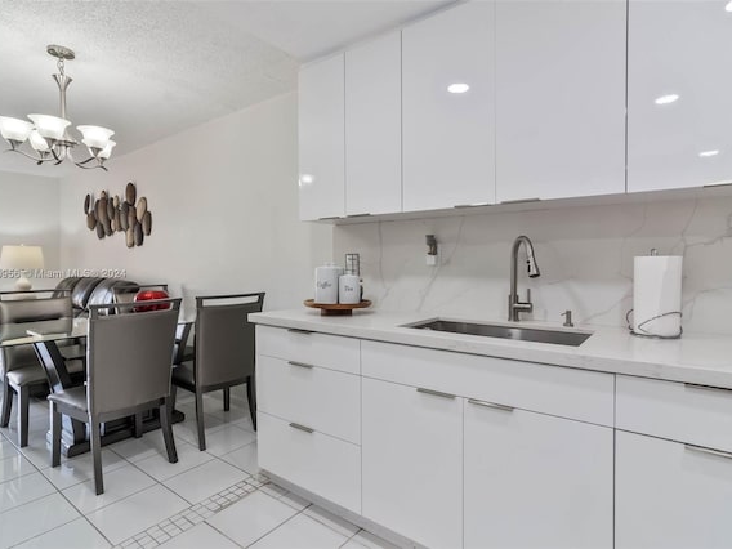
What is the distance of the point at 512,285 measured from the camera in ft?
5.84

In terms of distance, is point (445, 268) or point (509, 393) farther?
point (445, 268)

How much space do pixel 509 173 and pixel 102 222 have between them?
5153mm

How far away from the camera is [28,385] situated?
259 centimetres

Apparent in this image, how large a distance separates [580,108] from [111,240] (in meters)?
5.28

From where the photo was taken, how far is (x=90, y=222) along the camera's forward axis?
5.21m

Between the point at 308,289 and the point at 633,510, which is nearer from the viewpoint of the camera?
the point at 633,510

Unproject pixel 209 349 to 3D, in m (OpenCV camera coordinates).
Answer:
(-1.01, 0.49, 2.56)

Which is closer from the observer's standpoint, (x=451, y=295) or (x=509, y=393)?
(x=509, y=393)

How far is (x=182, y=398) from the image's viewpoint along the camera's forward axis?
11.5ft

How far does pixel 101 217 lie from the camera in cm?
499

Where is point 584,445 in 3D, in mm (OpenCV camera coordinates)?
(650, 507, 1158)

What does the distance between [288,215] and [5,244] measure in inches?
202

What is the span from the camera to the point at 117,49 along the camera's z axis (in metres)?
2.37

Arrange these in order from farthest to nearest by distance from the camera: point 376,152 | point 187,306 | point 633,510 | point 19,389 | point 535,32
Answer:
point 187,306 → point 19,389 → point 376,152 → point 535,32 → point 633,510

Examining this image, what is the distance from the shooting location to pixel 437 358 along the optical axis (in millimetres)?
1449

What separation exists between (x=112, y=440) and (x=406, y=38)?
2.93 metres

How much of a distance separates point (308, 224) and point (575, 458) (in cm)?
216

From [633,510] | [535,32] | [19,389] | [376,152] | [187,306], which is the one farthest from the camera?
[187,306]

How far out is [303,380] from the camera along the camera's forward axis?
188cm

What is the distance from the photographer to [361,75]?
200cm

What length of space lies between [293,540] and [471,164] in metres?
1.77

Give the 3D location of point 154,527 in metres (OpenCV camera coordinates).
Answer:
(-0.94, 1.12, 1.77)
